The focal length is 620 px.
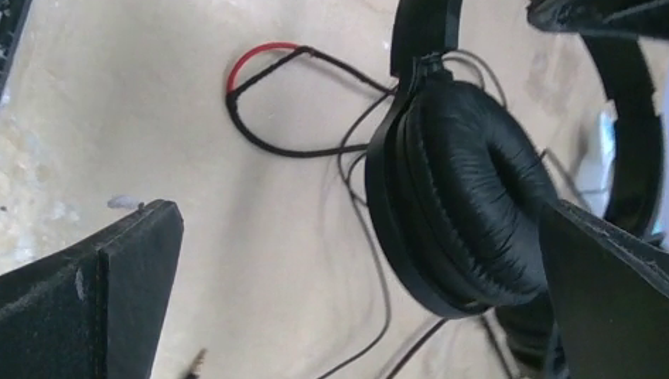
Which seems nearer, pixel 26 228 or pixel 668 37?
pixel 668 37

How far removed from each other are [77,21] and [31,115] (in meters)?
0.05

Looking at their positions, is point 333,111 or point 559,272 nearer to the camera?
point 559,272

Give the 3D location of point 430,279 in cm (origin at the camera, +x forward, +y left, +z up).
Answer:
(17.3, -2.7, -2.5)

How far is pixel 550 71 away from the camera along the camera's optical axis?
578mm

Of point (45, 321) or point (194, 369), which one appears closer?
point (45, 321)

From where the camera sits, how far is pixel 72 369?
0.10 m

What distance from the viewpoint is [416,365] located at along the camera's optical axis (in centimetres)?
50.3

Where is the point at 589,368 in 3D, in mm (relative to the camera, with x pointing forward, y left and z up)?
(117, -49, -34)

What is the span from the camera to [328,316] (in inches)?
17.21

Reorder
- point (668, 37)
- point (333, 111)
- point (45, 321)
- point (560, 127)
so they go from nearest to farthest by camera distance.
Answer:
point (45, 321), point (668, 37), point (333, 111), point (560, 127)

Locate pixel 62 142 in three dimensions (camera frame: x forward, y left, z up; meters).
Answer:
(0.313, 0.136, 0.024)

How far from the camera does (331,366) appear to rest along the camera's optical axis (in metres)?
0.44

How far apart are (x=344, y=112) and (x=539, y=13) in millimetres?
175

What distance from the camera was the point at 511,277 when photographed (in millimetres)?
167

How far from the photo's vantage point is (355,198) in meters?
0.44

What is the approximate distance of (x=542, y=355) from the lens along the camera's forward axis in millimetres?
218

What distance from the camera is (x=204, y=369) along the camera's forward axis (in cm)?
38.0

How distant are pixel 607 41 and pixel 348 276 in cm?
24.0

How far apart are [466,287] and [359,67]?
0.925 feet

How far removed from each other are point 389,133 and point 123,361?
9.4 cm

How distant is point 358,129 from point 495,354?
0.27m

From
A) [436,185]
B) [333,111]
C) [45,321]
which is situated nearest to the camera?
[45,321]
